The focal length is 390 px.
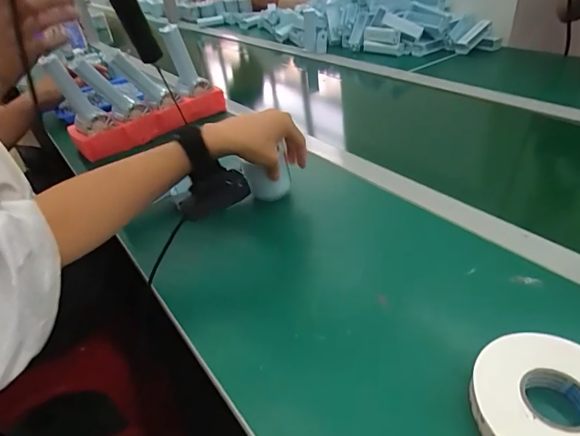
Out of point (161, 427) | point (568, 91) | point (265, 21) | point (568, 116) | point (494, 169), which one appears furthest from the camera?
point (265, 21)

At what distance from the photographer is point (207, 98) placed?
29.12 inches

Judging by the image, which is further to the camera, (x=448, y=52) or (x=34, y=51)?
(x=448, y=52)

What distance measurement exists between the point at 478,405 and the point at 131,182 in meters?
0.357

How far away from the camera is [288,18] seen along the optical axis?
122.5 cm

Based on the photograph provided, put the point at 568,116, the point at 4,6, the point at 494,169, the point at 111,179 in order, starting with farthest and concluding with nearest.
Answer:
the point at 494,169, the point at 568,116, the point at 4,6, the point at 111,179

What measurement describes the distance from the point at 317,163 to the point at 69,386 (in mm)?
635

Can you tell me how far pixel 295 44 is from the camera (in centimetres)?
114.8

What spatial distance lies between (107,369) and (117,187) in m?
0.529

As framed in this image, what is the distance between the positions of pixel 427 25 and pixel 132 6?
70.9cm

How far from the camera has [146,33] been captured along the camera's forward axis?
22.87 inches

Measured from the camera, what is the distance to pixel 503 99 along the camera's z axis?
696 millimetres

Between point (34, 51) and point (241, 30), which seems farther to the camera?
point (241, 30)

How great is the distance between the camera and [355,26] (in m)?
1.051

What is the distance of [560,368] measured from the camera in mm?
274

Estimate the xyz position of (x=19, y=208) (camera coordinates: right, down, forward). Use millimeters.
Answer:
(-226, -8, 329)

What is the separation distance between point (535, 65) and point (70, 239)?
3.238 ft

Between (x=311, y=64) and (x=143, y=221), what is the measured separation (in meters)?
0.759

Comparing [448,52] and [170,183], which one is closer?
[170,183]

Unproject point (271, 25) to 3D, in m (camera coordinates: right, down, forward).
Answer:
(-0.061, -0.630, 1.290)

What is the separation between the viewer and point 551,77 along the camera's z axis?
837mm

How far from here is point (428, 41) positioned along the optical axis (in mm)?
956

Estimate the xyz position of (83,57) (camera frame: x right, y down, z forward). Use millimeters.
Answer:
(-316, -245, 603)
